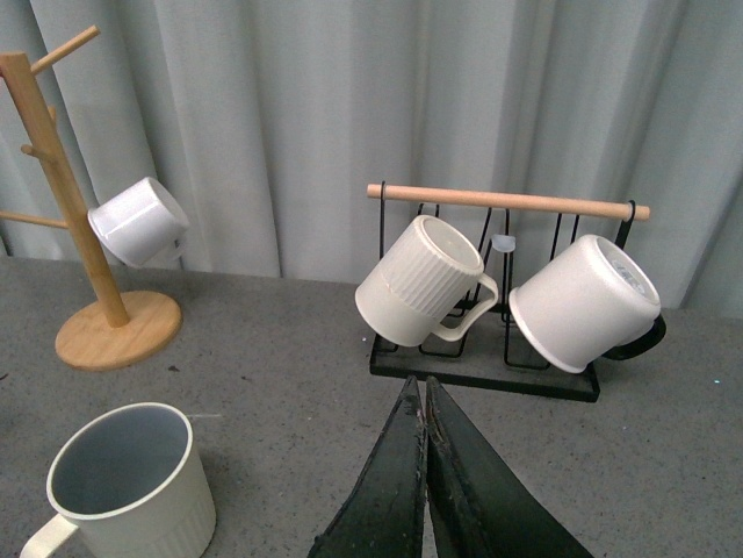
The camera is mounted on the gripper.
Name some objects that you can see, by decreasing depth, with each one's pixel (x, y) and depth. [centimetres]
- gray curtain: [269, 122]; 52.4 cm
- wooden mug tree: [117, 330]; 51.7 cm
- black dish rack: [493, 353]; 49.9 cm
- white mug: [144, 221]; 44.5 cm
- white mug: [431, 265]; 38.0 cm
- white mug: [592, 299]; 36.0 cm
- white mug: [131, 481]; 32.6 cm

